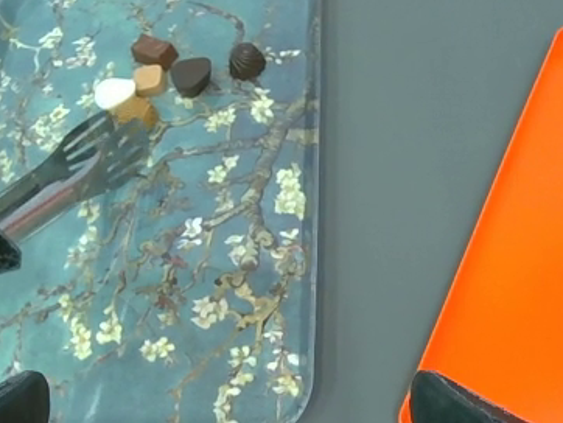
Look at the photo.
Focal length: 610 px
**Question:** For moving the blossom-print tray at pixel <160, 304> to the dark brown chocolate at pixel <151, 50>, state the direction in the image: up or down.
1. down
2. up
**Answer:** 2. up

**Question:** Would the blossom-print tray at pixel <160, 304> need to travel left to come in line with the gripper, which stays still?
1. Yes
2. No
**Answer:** 2. No

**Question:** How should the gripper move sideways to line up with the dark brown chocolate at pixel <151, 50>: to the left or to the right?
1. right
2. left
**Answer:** 2. left

